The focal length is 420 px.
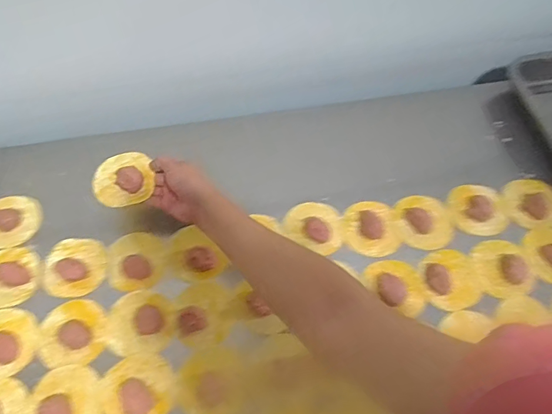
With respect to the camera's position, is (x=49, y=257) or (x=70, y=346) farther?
(x=49, y=257)

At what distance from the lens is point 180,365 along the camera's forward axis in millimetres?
508

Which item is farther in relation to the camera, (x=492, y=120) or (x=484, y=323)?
(x=492, y=120)

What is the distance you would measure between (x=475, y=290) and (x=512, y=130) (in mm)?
272

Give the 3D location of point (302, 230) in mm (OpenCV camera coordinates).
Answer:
(37, 33, 592)

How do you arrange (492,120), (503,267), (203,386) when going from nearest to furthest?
(203,386) < (503,267) < (492,120)

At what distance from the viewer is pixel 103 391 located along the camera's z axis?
0.491 meters

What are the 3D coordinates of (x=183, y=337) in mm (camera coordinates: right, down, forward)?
(-114, 161, 523)

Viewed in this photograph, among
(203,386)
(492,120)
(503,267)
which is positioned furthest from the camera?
(492,120)

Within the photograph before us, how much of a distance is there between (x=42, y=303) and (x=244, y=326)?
26.1cm

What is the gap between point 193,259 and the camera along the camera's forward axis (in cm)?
56.0

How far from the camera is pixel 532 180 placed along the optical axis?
24.16 inches

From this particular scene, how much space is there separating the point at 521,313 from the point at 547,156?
24.2cm

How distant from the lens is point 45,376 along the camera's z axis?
0.501 m

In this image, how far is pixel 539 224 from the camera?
592 mm

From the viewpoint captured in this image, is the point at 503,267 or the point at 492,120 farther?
the point at 492,120

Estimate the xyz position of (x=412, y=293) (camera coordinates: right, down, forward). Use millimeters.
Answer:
(176, 110, 542)

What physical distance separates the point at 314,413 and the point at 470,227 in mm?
328

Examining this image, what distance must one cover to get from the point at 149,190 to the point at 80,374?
0.777 ft

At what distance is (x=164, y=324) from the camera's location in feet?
1.738

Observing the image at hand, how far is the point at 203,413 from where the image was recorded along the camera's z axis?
1.597 ft

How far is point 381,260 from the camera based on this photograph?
574mm

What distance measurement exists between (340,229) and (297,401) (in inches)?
8.96
